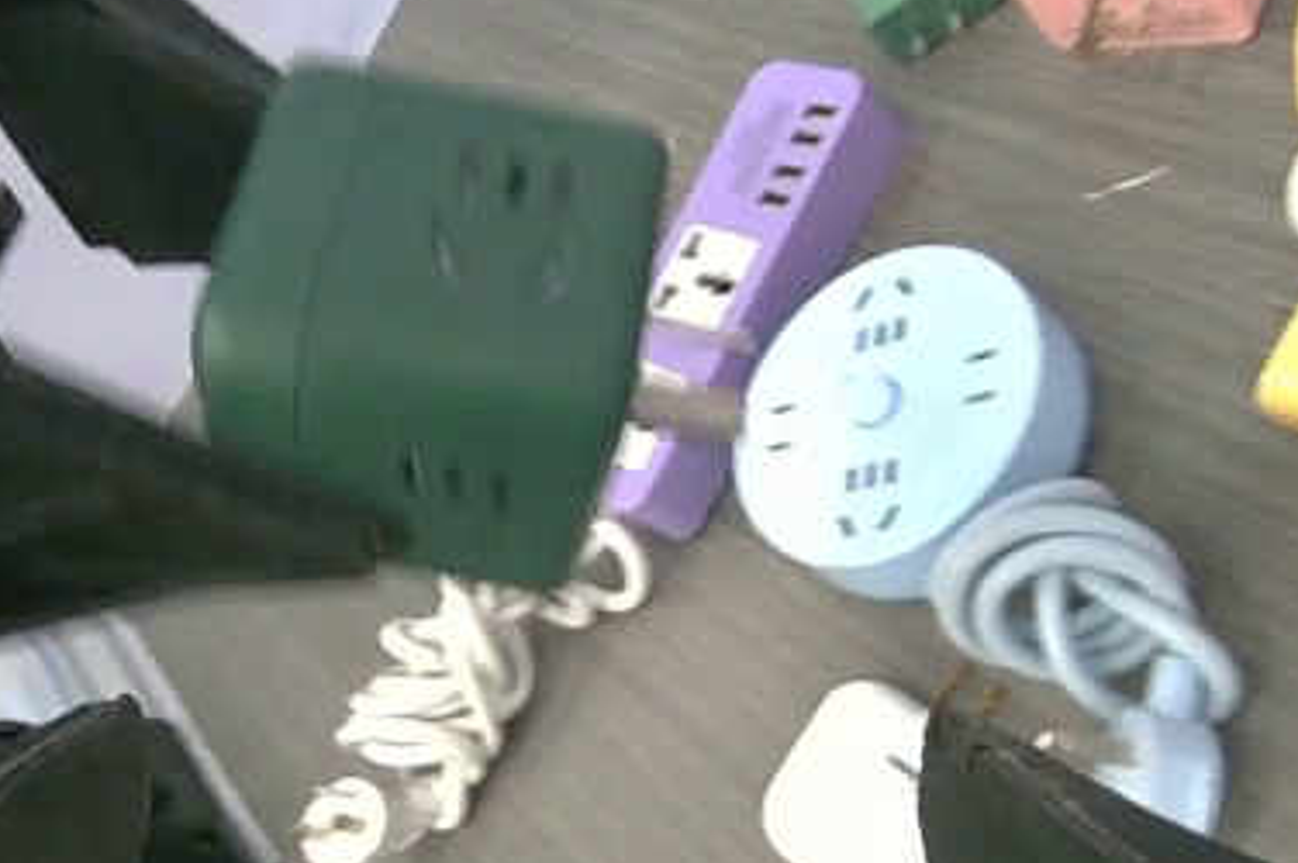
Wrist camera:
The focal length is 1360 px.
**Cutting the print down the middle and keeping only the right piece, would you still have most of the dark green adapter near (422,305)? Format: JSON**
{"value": "no"}

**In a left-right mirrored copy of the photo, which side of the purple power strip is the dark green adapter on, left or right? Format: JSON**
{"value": "right"}

